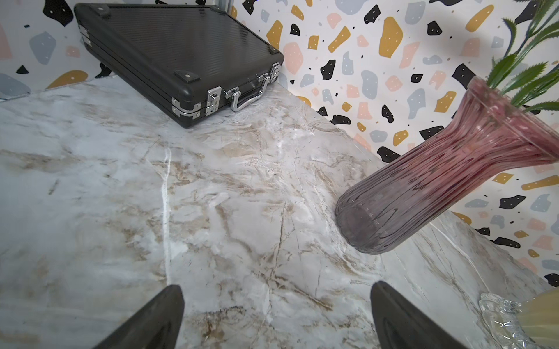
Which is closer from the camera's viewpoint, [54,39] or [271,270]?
[271,270]

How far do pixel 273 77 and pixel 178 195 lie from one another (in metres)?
0.331

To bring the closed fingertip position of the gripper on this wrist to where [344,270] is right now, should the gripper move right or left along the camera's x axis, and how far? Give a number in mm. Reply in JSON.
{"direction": "right", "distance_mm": 93}

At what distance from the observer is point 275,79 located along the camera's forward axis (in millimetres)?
478

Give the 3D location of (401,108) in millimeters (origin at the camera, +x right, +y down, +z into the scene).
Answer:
(278, -151, 433)

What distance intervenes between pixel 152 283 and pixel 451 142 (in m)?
0.319

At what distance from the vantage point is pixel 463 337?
0.280 m

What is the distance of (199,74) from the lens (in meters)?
0.280

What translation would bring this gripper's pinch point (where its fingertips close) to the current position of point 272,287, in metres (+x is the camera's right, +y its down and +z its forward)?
(-0.004, 0.062, 0.126)

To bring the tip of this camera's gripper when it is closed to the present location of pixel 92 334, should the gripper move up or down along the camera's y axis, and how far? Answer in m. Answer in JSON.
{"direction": "down", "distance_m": 0.061}

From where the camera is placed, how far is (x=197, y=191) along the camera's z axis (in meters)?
0.252

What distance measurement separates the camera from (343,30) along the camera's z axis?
1.308ft

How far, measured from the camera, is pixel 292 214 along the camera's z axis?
0.288m

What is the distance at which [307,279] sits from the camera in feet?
0.792

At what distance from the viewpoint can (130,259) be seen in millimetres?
187

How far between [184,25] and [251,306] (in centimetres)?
43.1

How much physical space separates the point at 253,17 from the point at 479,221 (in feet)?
2.354

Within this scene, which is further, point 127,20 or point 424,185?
point 127,20

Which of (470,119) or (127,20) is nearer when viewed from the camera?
(470,119)

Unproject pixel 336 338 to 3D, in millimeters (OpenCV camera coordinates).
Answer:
(67, 162, 216)

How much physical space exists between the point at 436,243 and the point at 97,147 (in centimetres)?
56.3

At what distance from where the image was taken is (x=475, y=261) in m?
0.392

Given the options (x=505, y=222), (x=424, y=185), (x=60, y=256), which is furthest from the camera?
(x=505, y=222)

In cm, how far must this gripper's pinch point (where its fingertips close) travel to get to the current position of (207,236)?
15.2

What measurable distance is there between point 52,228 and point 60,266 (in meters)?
0.036

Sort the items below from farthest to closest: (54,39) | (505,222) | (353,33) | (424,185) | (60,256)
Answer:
(505,222) > (353,33) > (54,39) > (424,185) > (60,256)

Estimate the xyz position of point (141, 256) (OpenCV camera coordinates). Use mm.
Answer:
(-132, 69, 191)
